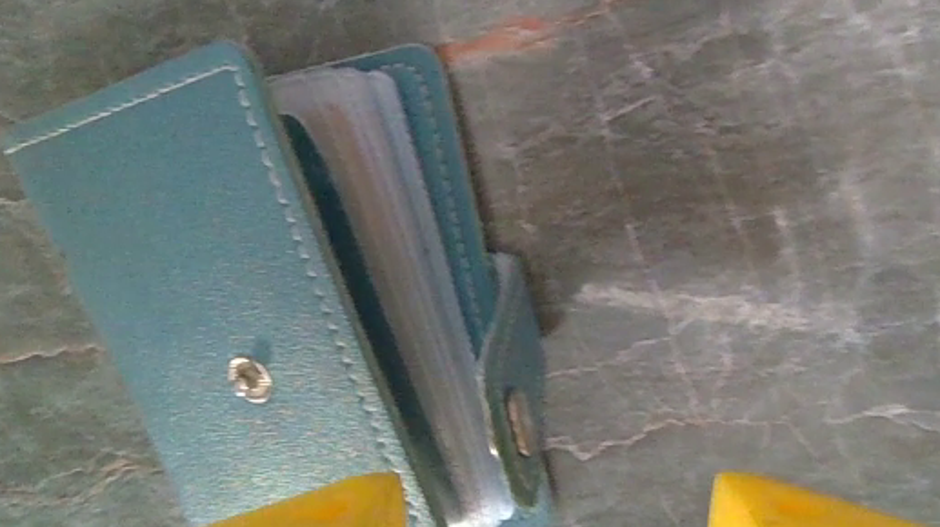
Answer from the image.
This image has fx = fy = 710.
> To blur out the part of the card holder at (170, 189) for privacy, which half of the image can stay sharp, right or left?
right
> Would cropping away the right half of this picture keep the small metal stud at (250, 378) in view?
yes
> If the gripper moved left, as seen from its wrist camera, would that carry it toward the small metal stud at (250, 378)?
yes
